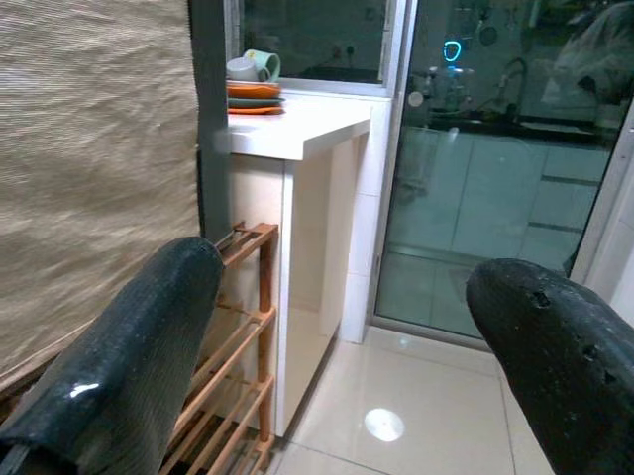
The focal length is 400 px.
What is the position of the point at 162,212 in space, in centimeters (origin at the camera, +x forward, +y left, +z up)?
(43.3, 16.2, 2.4)

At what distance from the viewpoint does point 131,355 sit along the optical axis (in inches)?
2.37

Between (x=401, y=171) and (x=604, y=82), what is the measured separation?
1.825 ft

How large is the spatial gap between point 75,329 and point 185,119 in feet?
0.787

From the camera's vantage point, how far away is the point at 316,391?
1.121 metres

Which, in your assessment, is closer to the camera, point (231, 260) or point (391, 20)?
point (231, 260)

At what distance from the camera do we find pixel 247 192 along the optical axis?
2.433ft

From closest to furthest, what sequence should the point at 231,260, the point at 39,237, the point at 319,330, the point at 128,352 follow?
the point at 128,352
the point at 39,237
the point at 231,260
the point at 319,330

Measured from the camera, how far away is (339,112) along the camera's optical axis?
1.074 meters

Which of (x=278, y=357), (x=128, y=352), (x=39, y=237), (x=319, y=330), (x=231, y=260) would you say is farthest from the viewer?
(x=319, y=330)

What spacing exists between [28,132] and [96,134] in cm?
5.6

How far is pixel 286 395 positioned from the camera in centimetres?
88.5

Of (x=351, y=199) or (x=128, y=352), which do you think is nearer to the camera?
(x=128, y=352)

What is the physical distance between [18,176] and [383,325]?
1.292 m

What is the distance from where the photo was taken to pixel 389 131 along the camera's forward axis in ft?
3.449

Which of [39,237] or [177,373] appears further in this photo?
[39,237]

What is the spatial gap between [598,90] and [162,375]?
50.20 inches

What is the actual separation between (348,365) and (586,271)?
741 millimetres

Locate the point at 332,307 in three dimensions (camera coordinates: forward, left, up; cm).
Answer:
(111.5, -5.8, -20.6)

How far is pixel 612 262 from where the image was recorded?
102.8 cm

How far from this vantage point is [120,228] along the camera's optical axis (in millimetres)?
380

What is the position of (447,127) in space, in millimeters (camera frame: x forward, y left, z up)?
(1145, -394, 311)

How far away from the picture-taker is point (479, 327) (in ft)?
0.318
